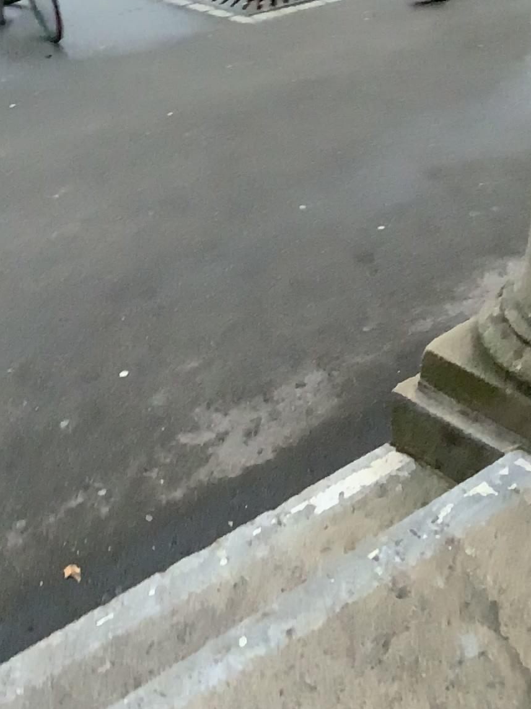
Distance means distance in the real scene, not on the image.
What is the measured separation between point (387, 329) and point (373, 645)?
4.65 ft

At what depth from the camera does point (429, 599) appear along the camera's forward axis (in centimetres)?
169

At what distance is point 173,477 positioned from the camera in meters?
2.33

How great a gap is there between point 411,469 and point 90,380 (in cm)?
97

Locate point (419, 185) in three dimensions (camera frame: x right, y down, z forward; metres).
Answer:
(0.59, -0.64, 3.78)

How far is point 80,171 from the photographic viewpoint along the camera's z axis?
4089 mm

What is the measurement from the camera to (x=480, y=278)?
3.11m

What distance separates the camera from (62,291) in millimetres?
3178

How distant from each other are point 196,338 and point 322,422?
22.5 inches

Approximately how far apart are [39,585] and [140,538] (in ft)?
0.80

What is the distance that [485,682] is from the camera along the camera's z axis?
1527 millimetres

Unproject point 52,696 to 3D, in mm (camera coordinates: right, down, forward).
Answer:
(-386, 621, 1748)

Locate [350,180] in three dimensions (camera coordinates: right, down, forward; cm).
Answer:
(33, -67, 386)

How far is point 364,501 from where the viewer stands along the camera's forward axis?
214cm

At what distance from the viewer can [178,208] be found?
372 centimetres

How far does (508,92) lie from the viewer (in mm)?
4645
